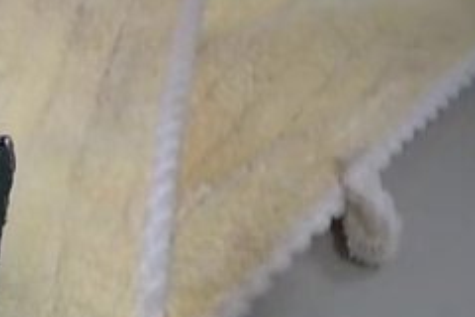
Prompt: check: width of the small tag located at (367,218) < 2.7 centimetres? (yes/no)
Response: yes

